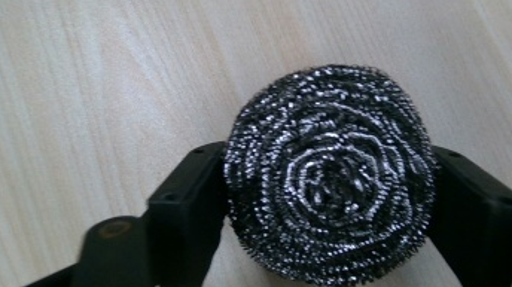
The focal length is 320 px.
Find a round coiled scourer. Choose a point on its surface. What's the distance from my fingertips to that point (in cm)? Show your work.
Where the fingertips would meet: pixel (315, 158), depth ~ 11.2 cm
Round coiled scourer: pixel (331, 165), depth ~ 7.4 cm
Ahead = object depth - fingertip depth = 7.4 - 11.2 = -3.8 cm
Right of the fingertips ~ 0.1 cm
Down from the fingertips ~ 0.0 cm
Straight-line distance = sqrt(ahead**2 + right**2 + down**2) = sqrt((-3.8)**2 + 0.1**2 + 0.0**2) = 3.8 cm
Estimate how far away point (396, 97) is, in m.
0.07
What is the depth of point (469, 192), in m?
0.07
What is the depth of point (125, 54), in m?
0.12
